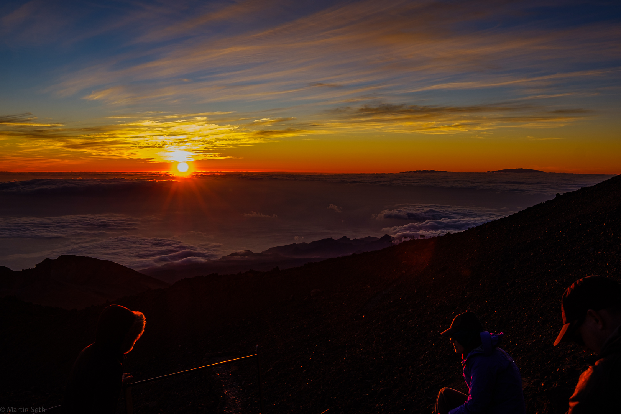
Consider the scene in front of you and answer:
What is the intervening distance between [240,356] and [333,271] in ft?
15.5

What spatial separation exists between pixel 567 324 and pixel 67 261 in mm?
88085

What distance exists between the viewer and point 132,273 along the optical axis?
241ft

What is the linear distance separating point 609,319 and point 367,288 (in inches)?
417

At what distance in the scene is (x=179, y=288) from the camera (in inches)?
635

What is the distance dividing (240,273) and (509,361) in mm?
15541

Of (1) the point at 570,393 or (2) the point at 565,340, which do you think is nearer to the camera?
(2) the point at 565,340

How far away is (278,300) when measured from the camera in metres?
13.6

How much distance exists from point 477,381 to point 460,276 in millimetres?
7662

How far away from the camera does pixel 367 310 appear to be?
10.9 meters

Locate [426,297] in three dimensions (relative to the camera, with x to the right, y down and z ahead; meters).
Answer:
(3.02, 2.35, 10.14)

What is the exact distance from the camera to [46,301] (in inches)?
2274

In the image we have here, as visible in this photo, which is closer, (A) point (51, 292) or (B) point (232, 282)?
(B) point (232, 282)

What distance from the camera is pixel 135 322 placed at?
3264mm

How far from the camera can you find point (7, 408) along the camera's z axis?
9.02 m

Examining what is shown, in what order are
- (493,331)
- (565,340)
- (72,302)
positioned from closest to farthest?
(565,340) → (493,331) → (72,302)

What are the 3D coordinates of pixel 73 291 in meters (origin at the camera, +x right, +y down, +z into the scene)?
(-36.80, 13.16, 60.41)

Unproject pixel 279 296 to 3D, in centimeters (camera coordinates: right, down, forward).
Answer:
(-110, 318, 1391)

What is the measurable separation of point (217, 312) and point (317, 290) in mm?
3727

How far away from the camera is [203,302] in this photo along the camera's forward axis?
1477cm

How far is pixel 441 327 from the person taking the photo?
848 centimetres

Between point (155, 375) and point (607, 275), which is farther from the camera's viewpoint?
point (155, 375)

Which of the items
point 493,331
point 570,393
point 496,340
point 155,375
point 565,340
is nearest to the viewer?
point 565,340
